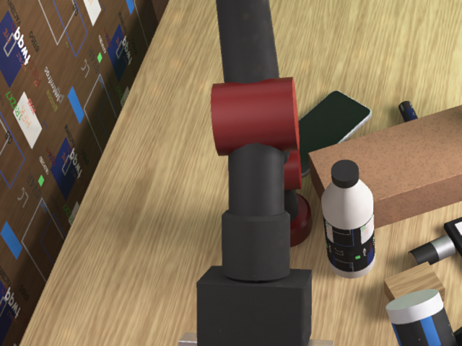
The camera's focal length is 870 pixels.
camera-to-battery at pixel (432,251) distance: 103.9 cm
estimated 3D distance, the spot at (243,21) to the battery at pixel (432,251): 49.7 cm
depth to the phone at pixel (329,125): 120.8 cm
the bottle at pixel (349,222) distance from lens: 96.8 cm
